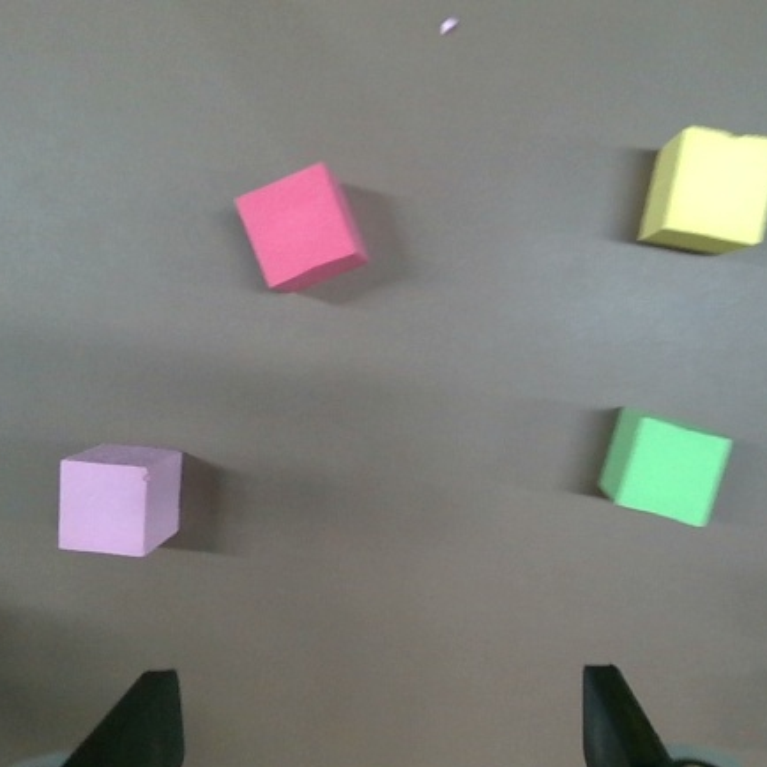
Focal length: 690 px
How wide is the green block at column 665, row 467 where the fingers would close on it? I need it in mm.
73 mm

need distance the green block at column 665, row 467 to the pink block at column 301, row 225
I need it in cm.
27.8 cm

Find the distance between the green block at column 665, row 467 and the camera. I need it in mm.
443 mm

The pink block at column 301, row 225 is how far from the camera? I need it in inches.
16.7 in

